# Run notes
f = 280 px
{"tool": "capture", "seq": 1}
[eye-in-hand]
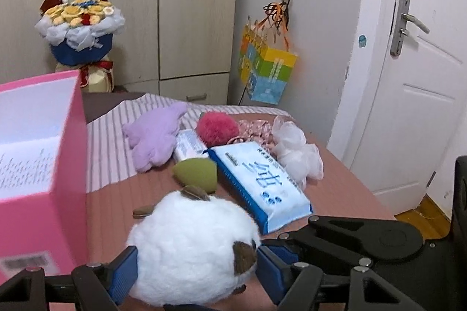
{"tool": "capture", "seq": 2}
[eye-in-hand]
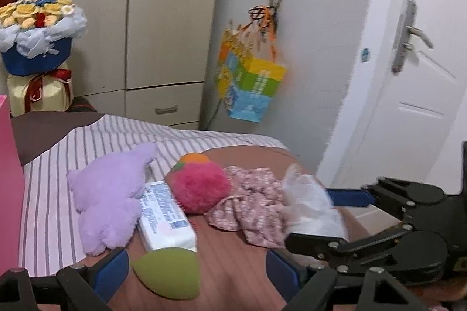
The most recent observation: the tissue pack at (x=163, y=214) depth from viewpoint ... 24.6 centimeters
